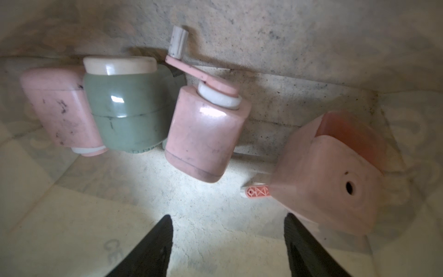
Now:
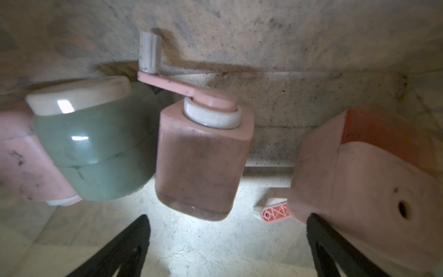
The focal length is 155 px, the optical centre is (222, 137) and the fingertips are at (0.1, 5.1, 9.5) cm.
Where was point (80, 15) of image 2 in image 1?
[131, 6]
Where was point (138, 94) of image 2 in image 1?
[161, 73]
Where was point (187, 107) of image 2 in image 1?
[200, 87]
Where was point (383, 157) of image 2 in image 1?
[342, 148]
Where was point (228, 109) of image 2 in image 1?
[231, 94]
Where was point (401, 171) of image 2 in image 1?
[354, 161]
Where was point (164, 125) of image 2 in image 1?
[182, 97]
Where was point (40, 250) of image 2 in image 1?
[58, 190]
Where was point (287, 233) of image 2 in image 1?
[266, 212]
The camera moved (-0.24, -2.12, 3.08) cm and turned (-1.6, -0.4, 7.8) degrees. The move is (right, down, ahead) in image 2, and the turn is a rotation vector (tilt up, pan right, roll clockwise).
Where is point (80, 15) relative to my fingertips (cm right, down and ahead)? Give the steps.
Match in image 1: (131, 6)
Lens distortion: small
With the camera's turn undone = (131, 6) rotated by (1.6, 0.4, -7.8) degrees = (113, 13)
Parallax in x = 113 - 80 = 33 px
Pixels from centre = 113 - 222 = -109 px
Depth = (focal length * move right - pixels from centre * move ahead) / parallax = (155 * (-0.24) - (-109) * 3.08) / 33 = (-37.2 - (-335.72)) / 33 = 298.52 / 33 = 9.0 cm
Right of the camera ≈ -8.2 cm
Down from the camera ≈ -6.6 cm
From the fingertips = (right, down, depth) - fingertips = (-8.2, -6.6, 9.0) - (0.1, 5.1, 9.5) = (-8.3, -11.7, -0.5) cm
Between the fingers? no
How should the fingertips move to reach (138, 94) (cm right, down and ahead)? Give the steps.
Match in image 1: (161, 73)
Lens distortion: small, but non-square pixels can throw off triangulation
Depth ≈ 9.9 cm
Right of the camera ≈ -5.3 cm
Down from the camera ≈ -2.6 cm
From the fingertips = (right, down, depth) - fingertips = (-5.3, -2.6, 9.9) - (0.1, 5.1, 9.5) = (-5.4, -7.7, 0.4) cm
Between the fingers? no
